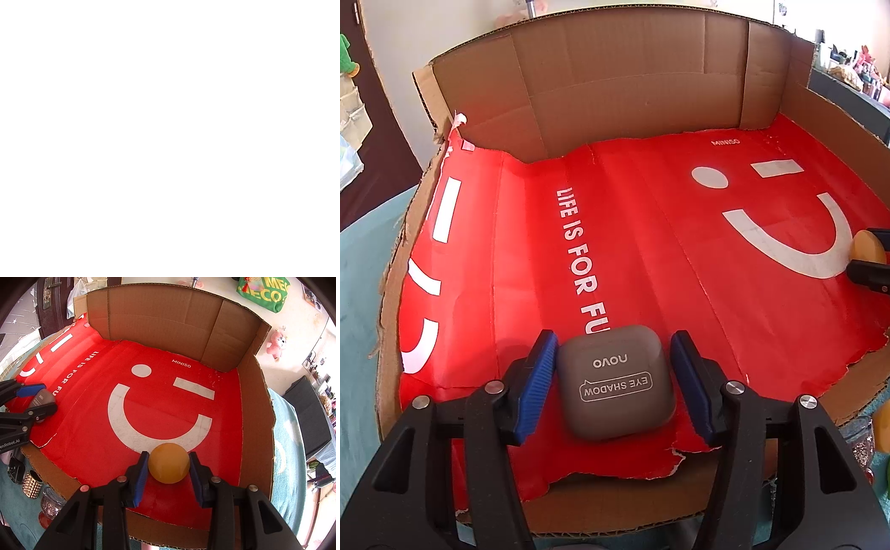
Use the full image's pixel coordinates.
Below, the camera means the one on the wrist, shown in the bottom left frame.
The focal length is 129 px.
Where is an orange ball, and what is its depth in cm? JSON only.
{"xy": [168, 464], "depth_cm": 10.5}
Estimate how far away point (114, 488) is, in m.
0.066
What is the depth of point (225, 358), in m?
0.194
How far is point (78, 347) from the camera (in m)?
0.185
